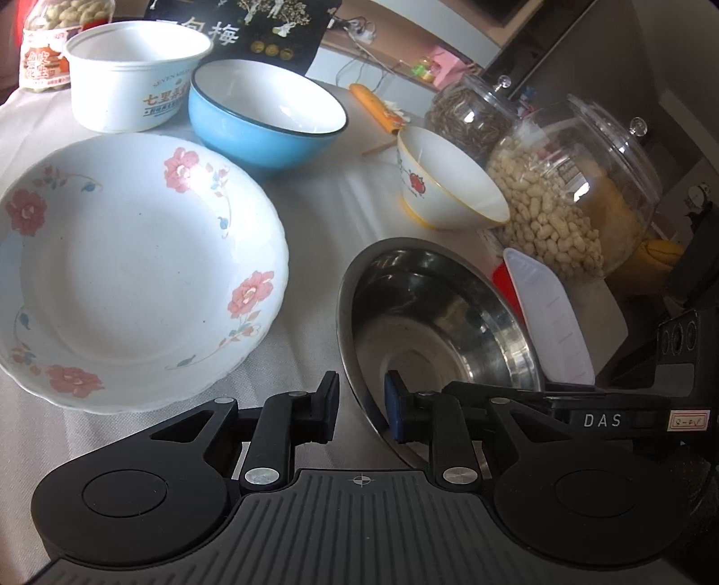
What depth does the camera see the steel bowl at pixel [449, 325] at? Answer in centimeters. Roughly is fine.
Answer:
24cm
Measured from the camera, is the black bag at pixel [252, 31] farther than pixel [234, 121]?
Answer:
yes
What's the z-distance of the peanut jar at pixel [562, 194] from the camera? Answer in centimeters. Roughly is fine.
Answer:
37cm
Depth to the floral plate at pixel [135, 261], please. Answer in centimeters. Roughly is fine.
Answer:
17cm
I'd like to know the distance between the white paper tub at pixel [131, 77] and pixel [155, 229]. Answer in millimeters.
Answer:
129mm
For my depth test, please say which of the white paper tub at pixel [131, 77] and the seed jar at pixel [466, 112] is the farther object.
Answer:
the seed jar
